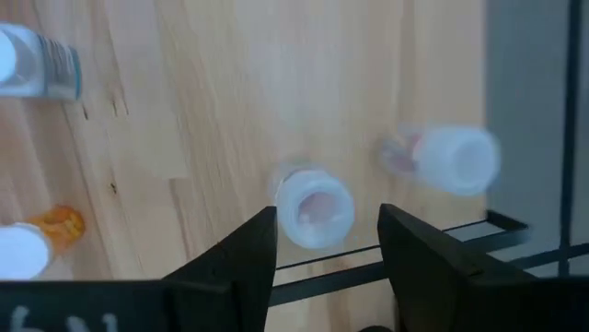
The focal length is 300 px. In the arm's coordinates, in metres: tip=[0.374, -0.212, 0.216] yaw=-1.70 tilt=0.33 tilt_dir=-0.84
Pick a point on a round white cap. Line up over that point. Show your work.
Round white cap: pixel (6, 46)
Where the gripper would land: (309, 202)
Gap right in the image: about -0.176 m
Gap up in the image: about 0.087 m
Image right, in the arm's axes = (cos(yaw), sin(yaw)) = (cos(-1.70), sin(-1.70)) = (-0.129, -0.992)
Image up, in the arm's axes = (-sin(yaw), cos(yaw)) = (0.992, -0.129)
Move = gap right * image right + gap up * image up = -0.176 * (-0.129, -0.992) + 0.087 * (0.992, -0.129) = (0.109, 0.163) m
Target = tip + move = (0.374, -0.212) + (0.109, 0.163) = (0.483, -0.049) m
Distance to move = sqrt(0.109^2 + 0.163^2) = 0.196 m
Lined up before moving (within 0.02 m)? 0.196 >= 0.02, so no
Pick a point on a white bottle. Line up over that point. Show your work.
White bottle: pixel (40, 61)
Where the gripper would land: (309, 202)
Gap right in the image: about -0.169 m
Gap up in the image: about 0.083 m
Image right, in the arm's axes = (cos(yaw), sin(yaw)) = (cos(-1.70), sin(-1.70)) = (-0.129, -0.992)
Image up, in the arm's axes = (-sin(yaw), cos(yaw)) = (0.992, -0.129)
Move = gap right * image right + gap up * image up = -0.169 * (-0.129, -0.992) + 0.083 * (0.992, -0.129) = (0.104, 0.157) m
Target = tip + move = (0.374, -0.212) + (0.104, 0.157) = (0.478, -0.055) m
Distance to move = sqrt(0.104^2 + 0.157^2) = 0.188 m
Lined up before moving (within 0.02 m)? 0.188 >= 0.02, so no
